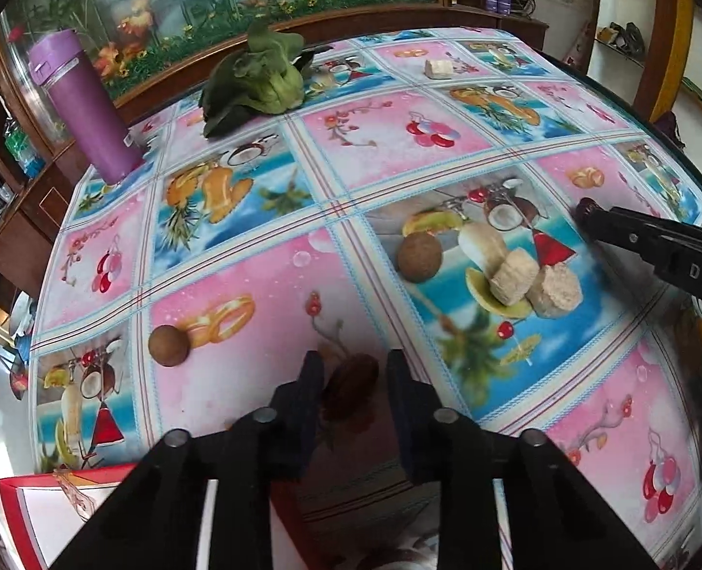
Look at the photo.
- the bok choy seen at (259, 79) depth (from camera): 212 mm
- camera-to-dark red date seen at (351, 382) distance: 115 mm
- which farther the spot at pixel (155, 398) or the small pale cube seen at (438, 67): the small pale cube seen at (438, 67)
